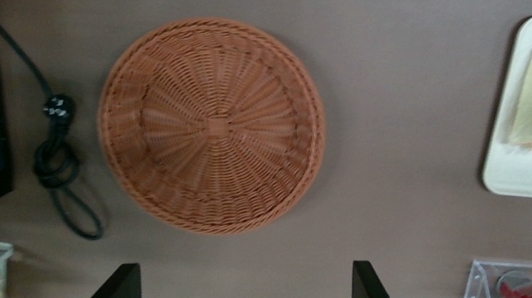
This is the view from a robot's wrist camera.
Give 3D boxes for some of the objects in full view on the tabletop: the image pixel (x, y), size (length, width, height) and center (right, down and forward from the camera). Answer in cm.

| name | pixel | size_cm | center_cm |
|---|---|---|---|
| round wicker basket | [210, 125] | [28.5, 28.0, 5.4] | [-6.6, -3.0, 51.3] |

